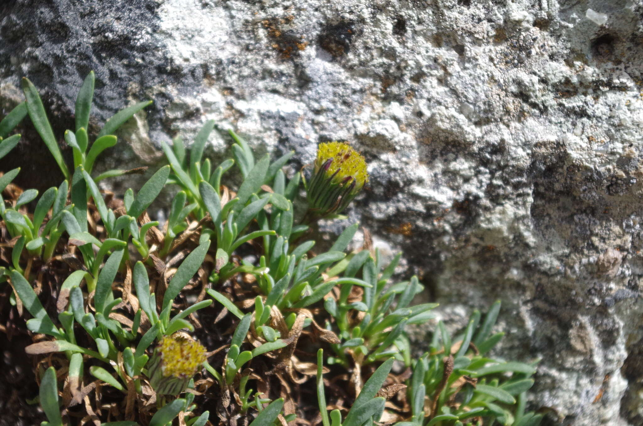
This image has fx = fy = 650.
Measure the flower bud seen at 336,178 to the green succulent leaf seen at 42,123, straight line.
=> Estimated: 5.5 centimetres.
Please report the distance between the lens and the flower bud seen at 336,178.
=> The depth is 11.7 centimetres.
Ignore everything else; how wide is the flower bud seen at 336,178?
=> I'd estimate 0.9 centimetres.
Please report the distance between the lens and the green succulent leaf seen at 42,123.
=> Approximately 12.0 centimetres.
